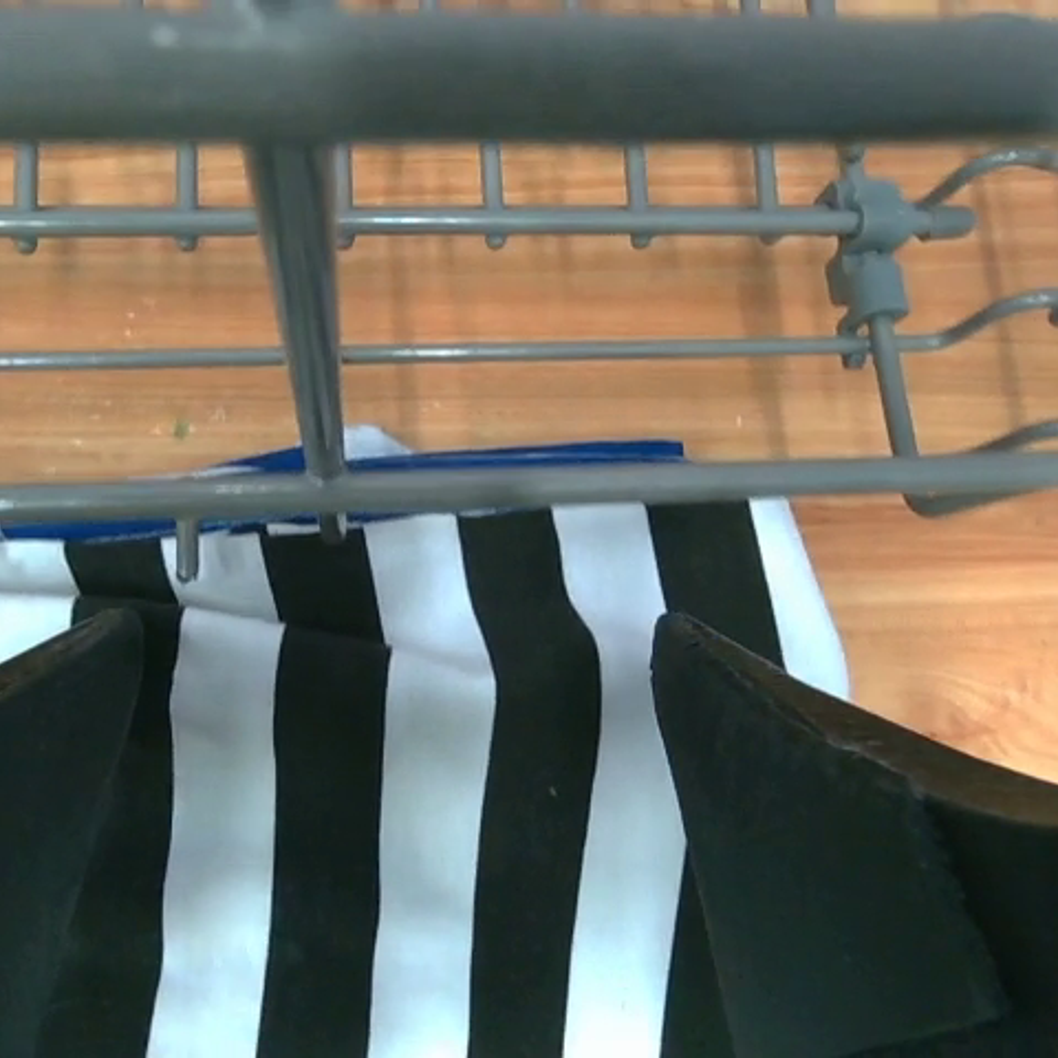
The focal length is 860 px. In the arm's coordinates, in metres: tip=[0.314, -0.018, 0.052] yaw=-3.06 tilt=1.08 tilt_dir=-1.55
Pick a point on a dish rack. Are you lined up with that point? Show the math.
Dish rack: pixel (292, 78)
Where the gripper would land if lowered straight down: (389, 641)
Gap right in the picture: about -0.011 m
Gap up in the picture: about 0.013 m
Picture right, in the arm's axes = (cos(yaw), sin(yaw)) = (cos(-3.06), sin(-3.06)) = (-0.997, -0.082)
Picture up, in the arm's axes = (-sin(yaw), cos(yaw)) = (0.082, -0.997)
Move = gap right * picture right + gap up * picture up = -0.011 * (-0.997, -0.082) + 0.013 * (0.082, -0.997) = (0.012, -0.012) m
Target = tip + move = (0.314, -0.018) + (0.012, -0.012) = (0.326, -0.030) m
Length of the move = sqrt(0.012^2 + (-0.012)^2) = 0.017 m
Lined up (within 0.02 m)? 0.017 < 0.02, so yes
